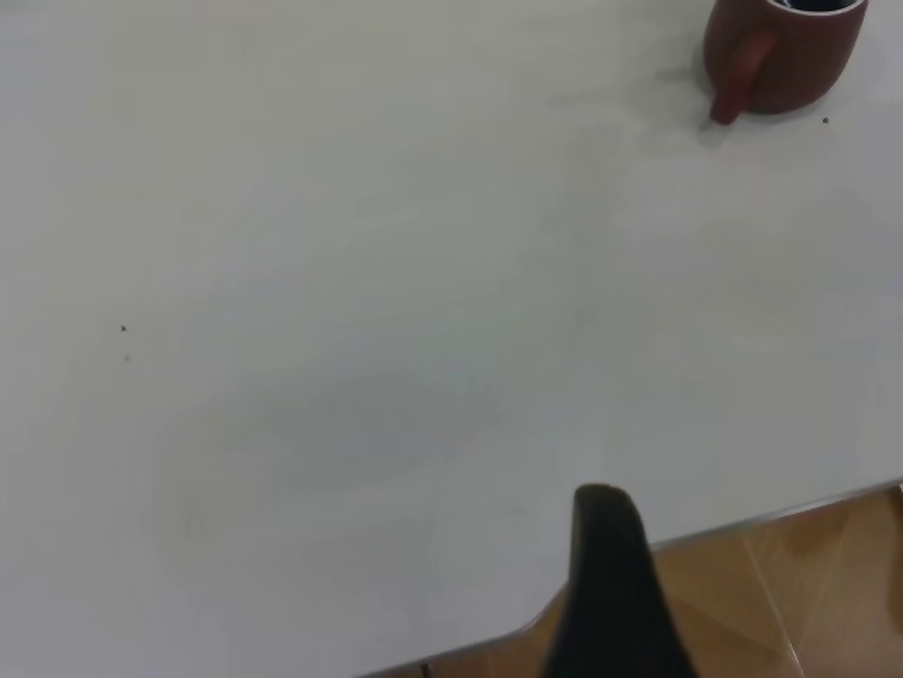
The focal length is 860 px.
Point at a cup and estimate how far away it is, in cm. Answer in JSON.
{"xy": [783, 64], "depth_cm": 54.3}
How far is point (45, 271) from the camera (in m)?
0.557
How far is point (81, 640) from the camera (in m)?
0.458
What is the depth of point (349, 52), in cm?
63.4
